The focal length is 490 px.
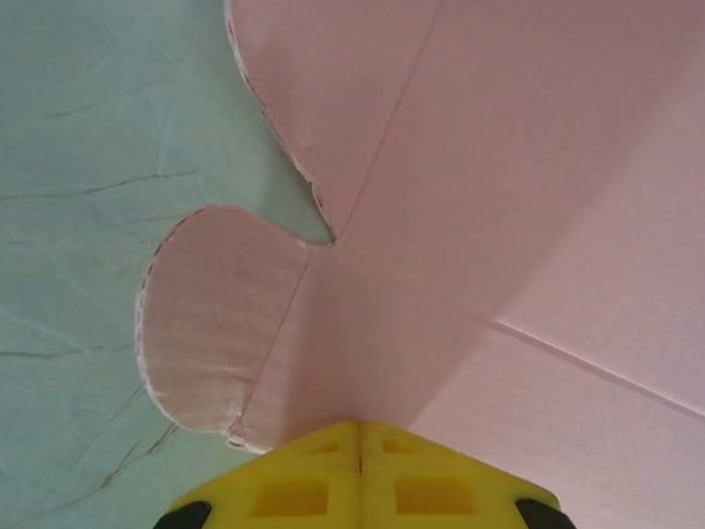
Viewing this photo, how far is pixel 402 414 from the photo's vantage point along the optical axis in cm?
9.8

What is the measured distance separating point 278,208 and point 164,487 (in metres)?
0.051

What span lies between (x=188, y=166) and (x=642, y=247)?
0.348 feet

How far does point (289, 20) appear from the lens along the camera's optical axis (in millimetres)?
82

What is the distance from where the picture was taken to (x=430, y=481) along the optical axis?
7.0cm

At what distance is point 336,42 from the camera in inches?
3.37

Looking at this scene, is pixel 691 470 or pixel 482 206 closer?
pixel 482 206

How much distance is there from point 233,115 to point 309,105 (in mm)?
13

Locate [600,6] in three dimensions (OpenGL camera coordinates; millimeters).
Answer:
(55, 57, -106)

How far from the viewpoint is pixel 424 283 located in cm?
9.7

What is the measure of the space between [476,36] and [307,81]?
0.037 metres

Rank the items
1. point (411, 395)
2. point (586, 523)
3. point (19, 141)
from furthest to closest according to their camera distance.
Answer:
point (586, 523) > point (411, 395) > point (19, 141)

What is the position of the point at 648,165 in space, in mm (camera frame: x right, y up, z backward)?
(72, 24, -116)

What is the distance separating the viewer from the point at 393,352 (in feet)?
0.315

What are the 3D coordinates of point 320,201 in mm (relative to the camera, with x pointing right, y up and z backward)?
(-6, 11, -88)

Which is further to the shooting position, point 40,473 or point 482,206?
point 482,206

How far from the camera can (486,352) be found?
0.105 m

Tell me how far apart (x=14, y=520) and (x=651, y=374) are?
13.9 cm

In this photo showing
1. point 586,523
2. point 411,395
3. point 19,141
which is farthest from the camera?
point 586,523

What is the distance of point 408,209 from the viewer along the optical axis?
0.094m

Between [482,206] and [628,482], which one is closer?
[482,206]

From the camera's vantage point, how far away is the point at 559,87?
104 millimetres

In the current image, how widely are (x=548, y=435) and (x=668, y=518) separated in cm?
5.7
